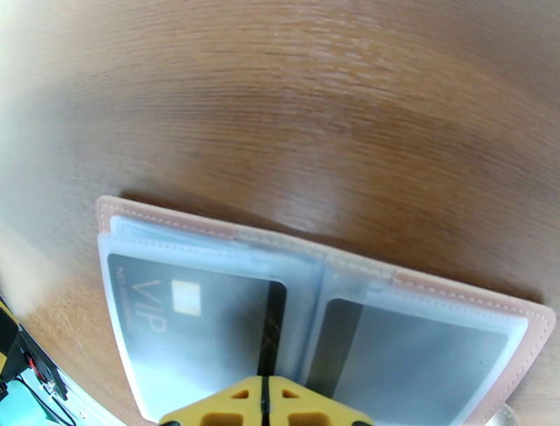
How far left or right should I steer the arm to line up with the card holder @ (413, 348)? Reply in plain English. The off-center distance of the card holder @ (413, 348) from the gripper centerline is 3.5 centimetres to the right.
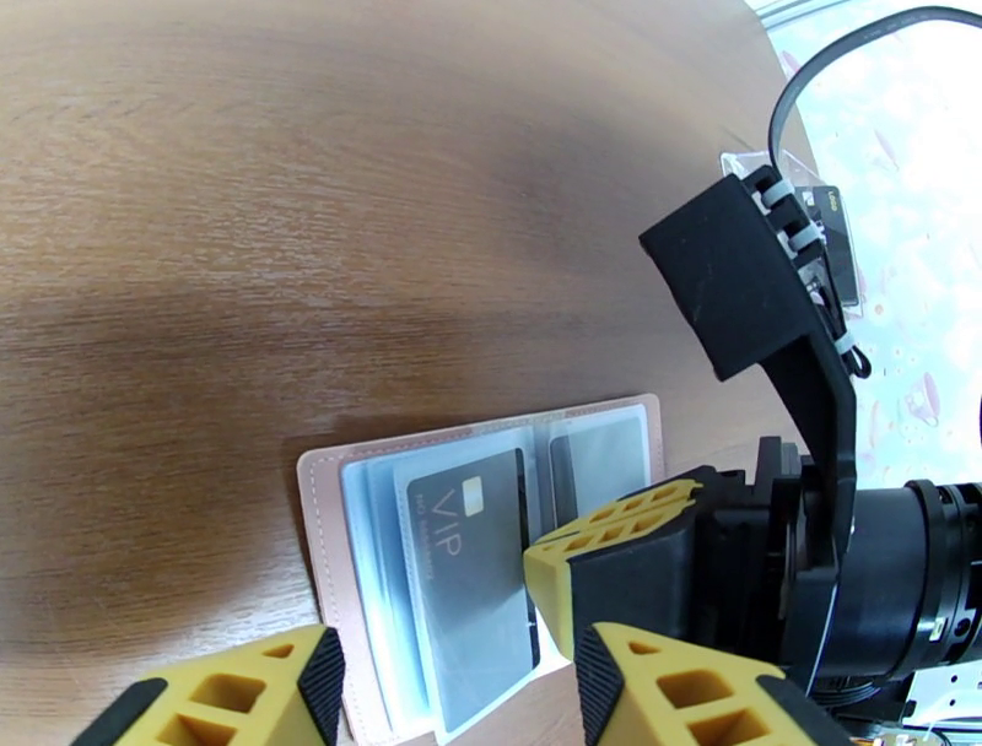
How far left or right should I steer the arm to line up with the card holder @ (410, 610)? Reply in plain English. The off-center distance of the card holder @ (410, 610) from the gripper centerline is 1.9 centimetres to the left.
